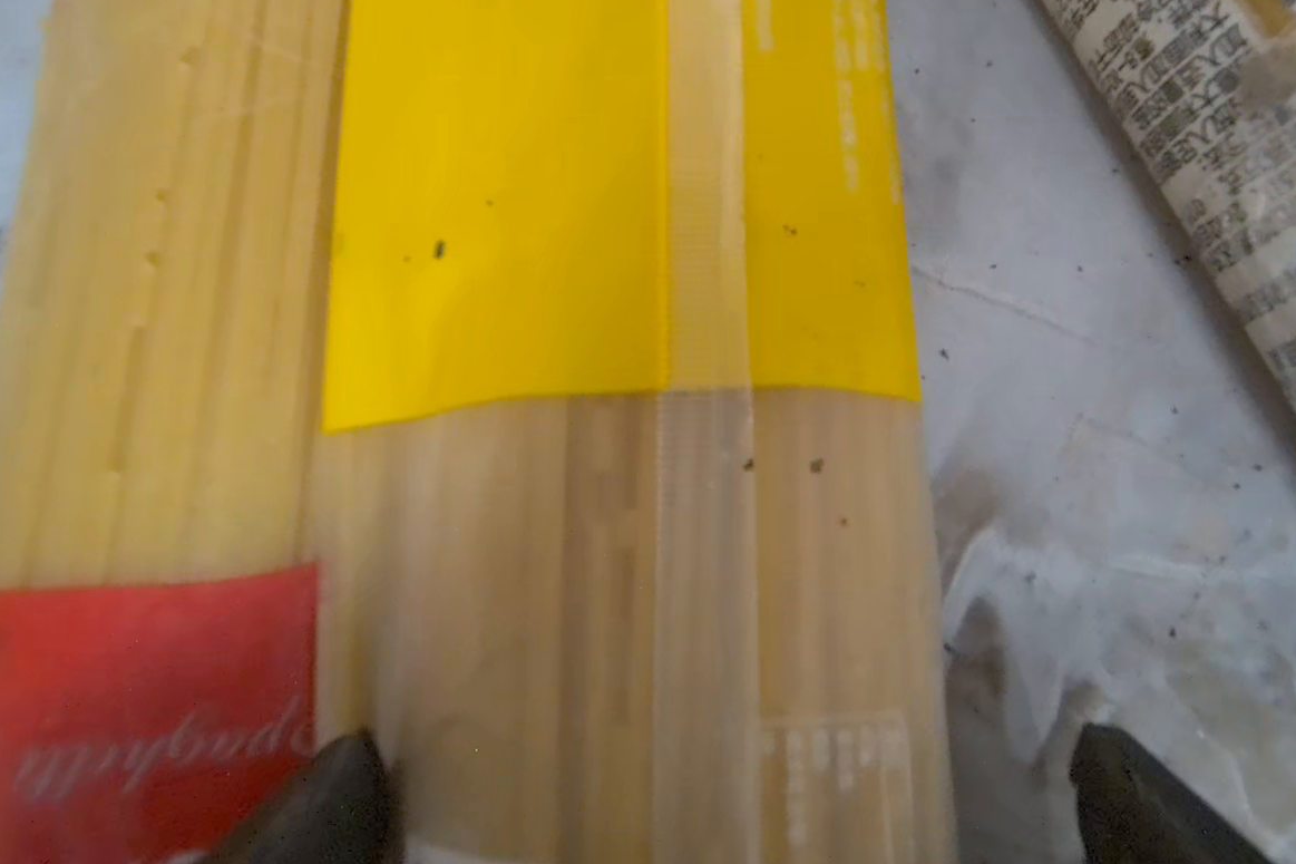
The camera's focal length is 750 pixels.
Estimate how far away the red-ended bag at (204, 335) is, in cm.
11.2
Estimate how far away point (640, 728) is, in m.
0.081
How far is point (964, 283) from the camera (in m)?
0.127
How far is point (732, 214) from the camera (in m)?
0.094
